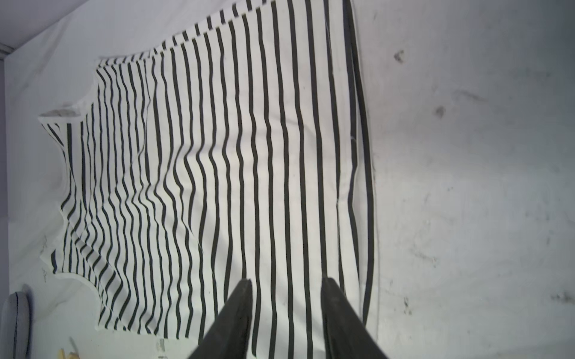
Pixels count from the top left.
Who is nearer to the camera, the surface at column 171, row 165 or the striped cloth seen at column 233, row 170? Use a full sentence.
Between the striped cloth seen at column 233, row 170 and the surface at column 171, row 165, the nearer to the camera turns out to be the striped cloth seen at column 233, row 170.

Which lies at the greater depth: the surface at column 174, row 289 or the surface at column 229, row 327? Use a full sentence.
Comparing how far the surface at column 174, row 289 and the surface at column 229, row 327 are from the camera, the farther is the surface at column 174, row 289.

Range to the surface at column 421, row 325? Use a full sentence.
The z-distance from the camera to the surface at column 421, row 325 is 16.8 centimetres.

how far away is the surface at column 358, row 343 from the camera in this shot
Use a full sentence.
The distance between the lens and the surface at column 358, row 343 is 5.9 centimetres.

